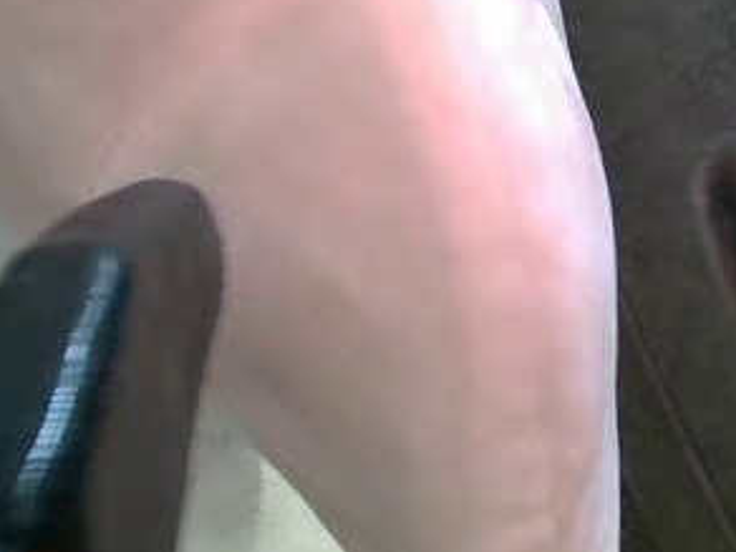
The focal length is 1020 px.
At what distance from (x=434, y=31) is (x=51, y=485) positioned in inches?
4.11

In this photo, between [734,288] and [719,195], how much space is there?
1.0 cm

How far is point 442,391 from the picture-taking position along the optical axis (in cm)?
15.2

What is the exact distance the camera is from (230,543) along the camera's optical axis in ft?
2.240

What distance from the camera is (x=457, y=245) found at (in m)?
0.143

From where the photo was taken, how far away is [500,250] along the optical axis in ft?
0.468

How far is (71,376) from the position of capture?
0.215 feet

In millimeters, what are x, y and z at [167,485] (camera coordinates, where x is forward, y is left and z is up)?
(80, 16, -16)

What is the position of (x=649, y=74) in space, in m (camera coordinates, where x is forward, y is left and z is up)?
(0.393, -0.109, 0.078)

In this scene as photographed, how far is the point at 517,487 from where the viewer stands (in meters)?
0.163

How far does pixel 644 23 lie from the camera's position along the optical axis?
400 millimetres

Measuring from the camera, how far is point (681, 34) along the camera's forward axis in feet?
1.301

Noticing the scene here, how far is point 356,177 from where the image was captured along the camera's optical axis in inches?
5.82

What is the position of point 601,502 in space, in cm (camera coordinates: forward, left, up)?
(18.0, -4.1, -3.9)

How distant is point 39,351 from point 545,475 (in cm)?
11.1
